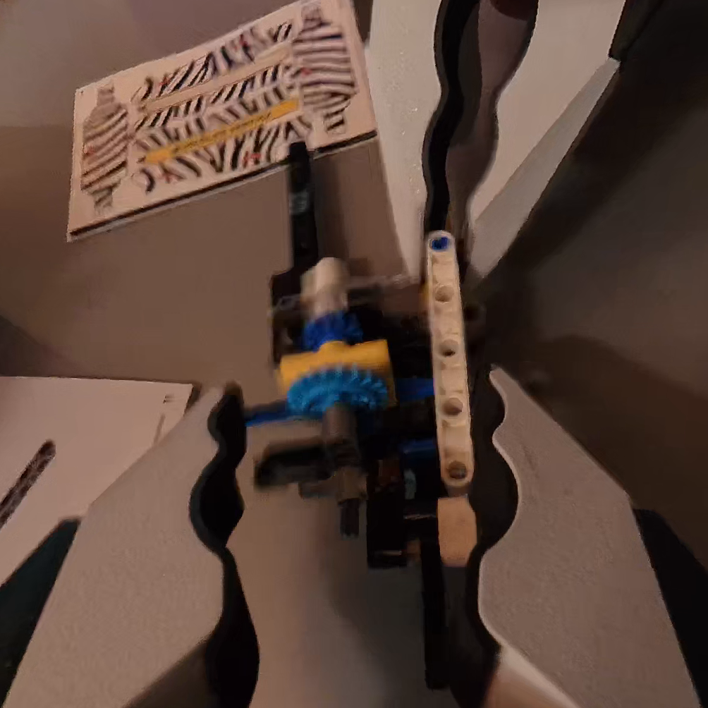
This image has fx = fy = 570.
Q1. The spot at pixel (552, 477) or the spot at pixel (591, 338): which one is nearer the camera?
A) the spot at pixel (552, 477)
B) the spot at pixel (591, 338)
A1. A

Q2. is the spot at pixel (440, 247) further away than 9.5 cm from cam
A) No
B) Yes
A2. B

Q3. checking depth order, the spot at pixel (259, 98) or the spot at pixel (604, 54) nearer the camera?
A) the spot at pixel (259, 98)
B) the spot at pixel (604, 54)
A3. B

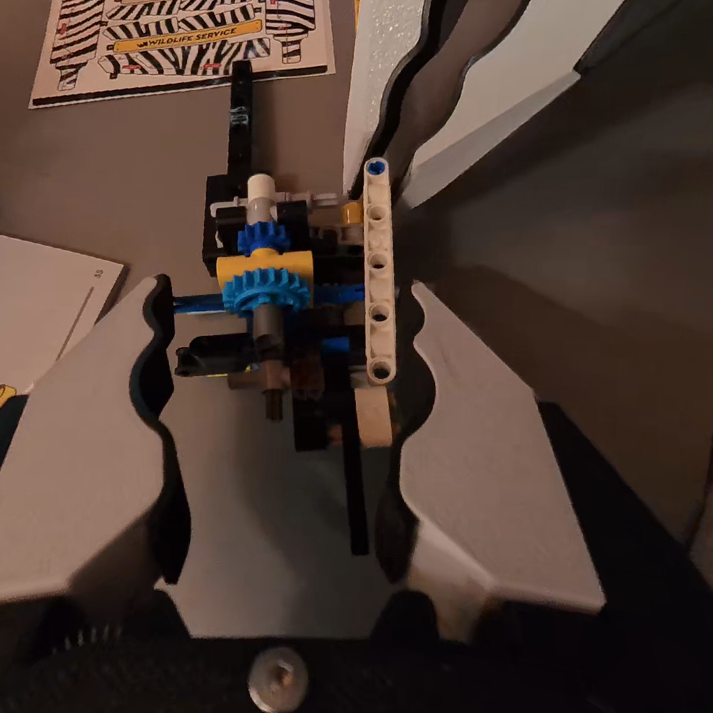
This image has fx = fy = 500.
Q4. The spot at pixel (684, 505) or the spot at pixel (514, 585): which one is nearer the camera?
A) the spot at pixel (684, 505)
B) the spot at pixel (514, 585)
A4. B

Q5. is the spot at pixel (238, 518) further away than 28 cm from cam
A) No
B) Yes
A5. A

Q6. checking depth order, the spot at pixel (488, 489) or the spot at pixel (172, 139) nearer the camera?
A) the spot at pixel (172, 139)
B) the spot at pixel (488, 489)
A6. B

